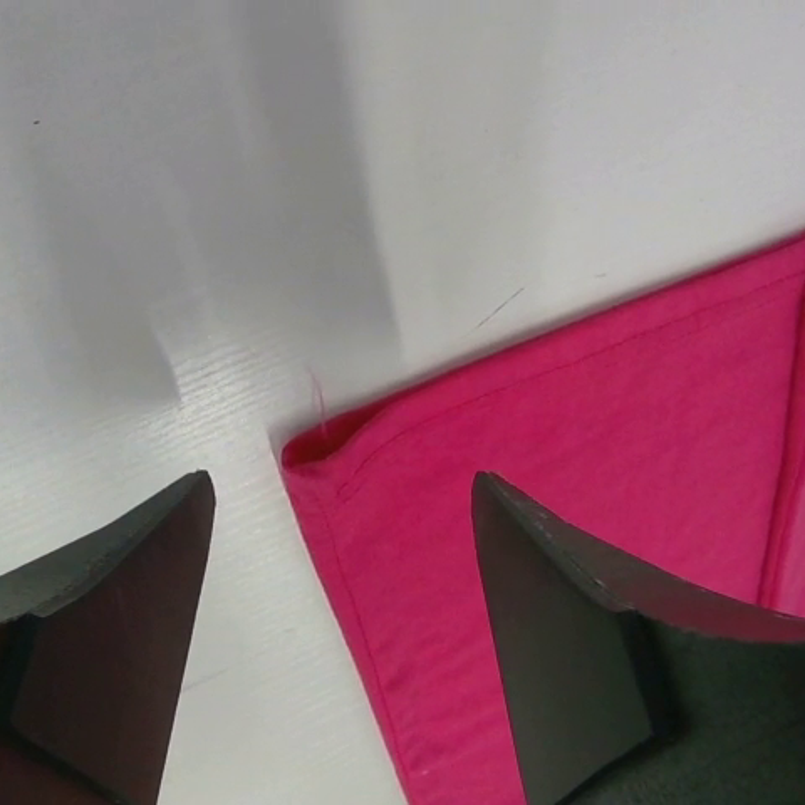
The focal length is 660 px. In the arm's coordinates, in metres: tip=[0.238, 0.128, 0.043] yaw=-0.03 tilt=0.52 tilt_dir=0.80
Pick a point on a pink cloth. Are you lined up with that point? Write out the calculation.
Pink cloth: pixel (695, 423)
Where the gripper would land: (291, 414)
Gap right in the picture ≈ 0.154 m
Gap up in the picture ≈ -0.035 m
Picture right, in the arm's axes = (cos(yaw), sin(yaw)) = (cos(-0.03), sin(-0.03)) = (1.000, -0.030)
Picture up, in the arm's axes = (-sin(yaw), cos(yaw)) = (0.030, 1.000)
Move = gap right * picture right + gap up * picture up = 0.154 * (1.000, -0.030) + (-0.035) * (0.030, 1.000) = (0.153, -0.040) m
Target = tip + move = (0.238, 0.128) + (0.153, -0.040) = (0.391, 0.088) m
Distance to move = sqrt(0.153^2 + (-0.040)^2) = 0.158 m
Lined up (within 0.02 m)? 0.158 >= 0.02, so no
